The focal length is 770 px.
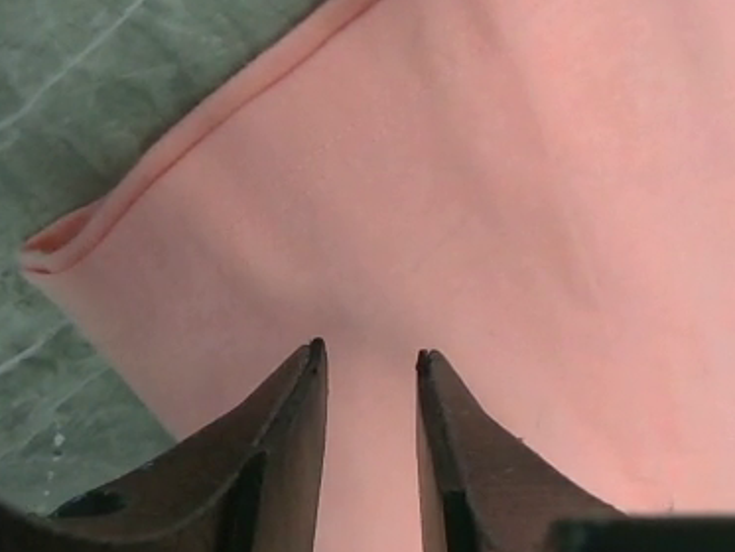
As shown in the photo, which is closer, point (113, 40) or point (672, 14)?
point (113, 40)

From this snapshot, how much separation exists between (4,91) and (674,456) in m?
0.264

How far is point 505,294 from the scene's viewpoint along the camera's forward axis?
222 mm

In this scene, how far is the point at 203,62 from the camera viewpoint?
0.159 meters

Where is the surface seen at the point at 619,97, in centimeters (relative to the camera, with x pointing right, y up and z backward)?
(7.2, 5.1, -21.7)

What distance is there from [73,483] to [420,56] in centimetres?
12.7

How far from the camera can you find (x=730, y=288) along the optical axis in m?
0.276

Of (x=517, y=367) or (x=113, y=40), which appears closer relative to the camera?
(x=113, y=40)

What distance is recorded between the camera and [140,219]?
0.534 ft

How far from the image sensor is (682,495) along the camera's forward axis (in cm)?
31.0

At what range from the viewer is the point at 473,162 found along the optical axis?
0.200 m

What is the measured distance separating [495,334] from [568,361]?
36mm

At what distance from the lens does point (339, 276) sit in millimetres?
193

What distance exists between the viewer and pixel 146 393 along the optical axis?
0.178 m

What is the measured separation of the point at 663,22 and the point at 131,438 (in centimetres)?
18.0

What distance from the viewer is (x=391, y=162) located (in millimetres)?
188

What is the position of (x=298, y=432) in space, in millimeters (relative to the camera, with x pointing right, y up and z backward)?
(-10, -24, -118)

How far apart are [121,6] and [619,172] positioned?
0.147m

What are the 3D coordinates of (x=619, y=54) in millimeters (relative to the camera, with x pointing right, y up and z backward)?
(70, 62, -211)

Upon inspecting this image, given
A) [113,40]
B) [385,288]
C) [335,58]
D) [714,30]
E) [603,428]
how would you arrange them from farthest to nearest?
[603,428]
[714,30]
[385,288]
[335,58]
[113,40]

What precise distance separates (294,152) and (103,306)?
0.053 metres

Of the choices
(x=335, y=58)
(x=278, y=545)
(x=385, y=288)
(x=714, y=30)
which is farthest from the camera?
(x=714, y=30)
